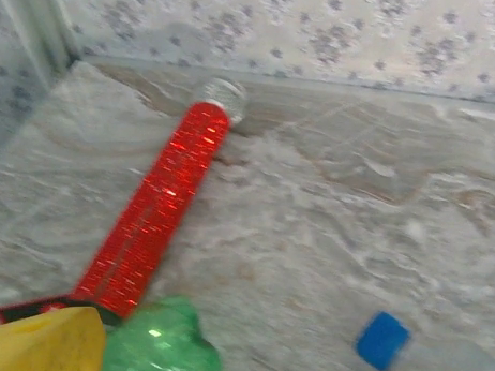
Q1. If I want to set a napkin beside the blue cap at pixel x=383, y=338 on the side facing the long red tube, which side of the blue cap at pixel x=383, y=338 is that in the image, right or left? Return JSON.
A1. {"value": "left"}

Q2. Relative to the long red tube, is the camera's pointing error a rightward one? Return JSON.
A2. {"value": "yes"}

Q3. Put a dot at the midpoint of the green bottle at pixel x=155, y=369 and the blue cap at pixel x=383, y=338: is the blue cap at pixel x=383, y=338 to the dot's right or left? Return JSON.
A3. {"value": "right"}

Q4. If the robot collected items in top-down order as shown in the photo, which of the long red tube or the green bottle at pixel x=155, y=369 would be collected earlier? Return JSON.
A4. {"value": "the long red tube"}

